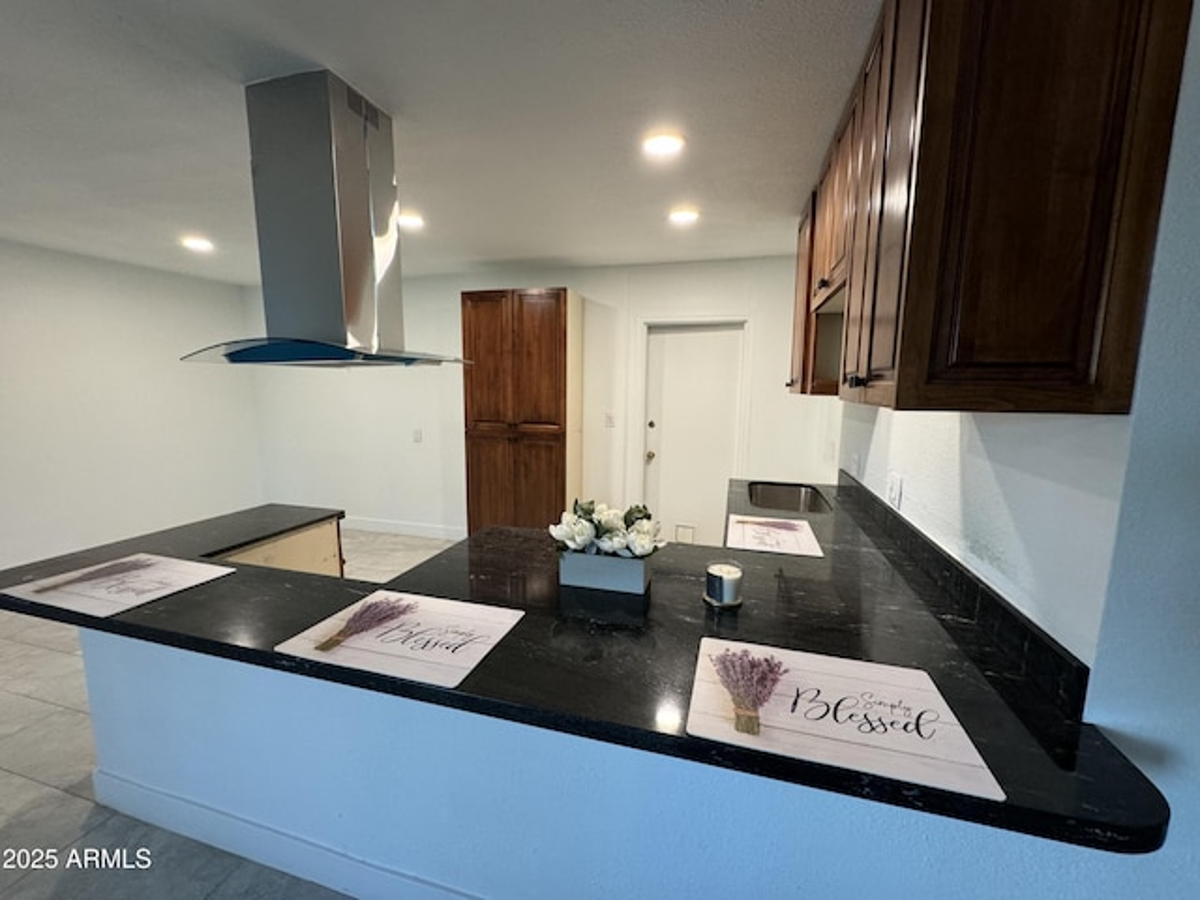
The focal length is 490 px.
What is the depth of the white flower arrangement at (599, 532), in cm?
133.6
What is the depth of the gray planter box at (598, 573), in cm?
132.6
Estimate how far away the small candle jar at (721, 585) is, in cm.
123.9
